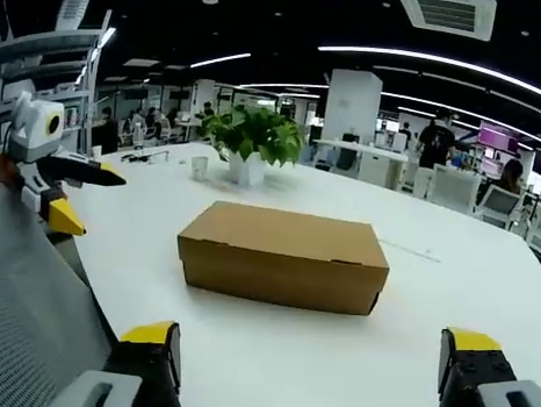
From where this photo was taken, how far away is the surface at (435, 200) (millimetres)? Roughly 1943 mm.
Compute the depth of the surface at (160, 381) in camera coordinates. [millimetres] Roughly 62 mm.
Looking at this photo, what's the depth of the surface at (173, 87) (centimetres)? Roughly 578.6 cm.
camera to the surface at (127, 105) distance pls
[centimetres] Roughly 542.5 cm.
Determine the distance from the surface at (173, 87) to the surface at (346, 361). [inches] Roughly 276.9 in.
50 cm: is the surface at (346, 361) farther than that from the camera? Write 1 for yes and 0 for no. 0
